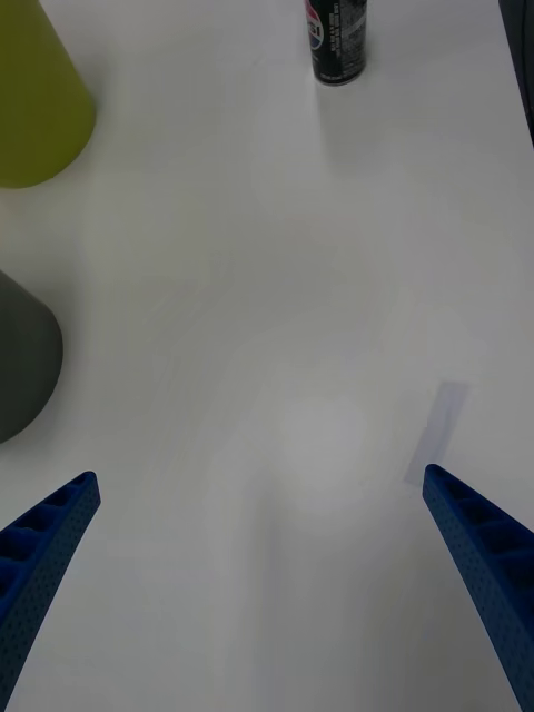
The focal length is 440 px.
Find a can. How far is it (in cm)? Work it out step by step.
Pixel: (336, 36)
Edges: (309, 42), (364, 42)
Span in the image = 364 - 309 = 55 px
Physical span ≈ 5.1 cm
Distance from the camera = focal length * physical span / span in the image = 440 * 5.1 / 55 = 40.8 cm
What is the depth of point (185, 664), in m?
0.30
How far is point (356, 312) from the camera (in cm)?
36.3
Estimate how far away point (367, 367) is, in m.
0.35
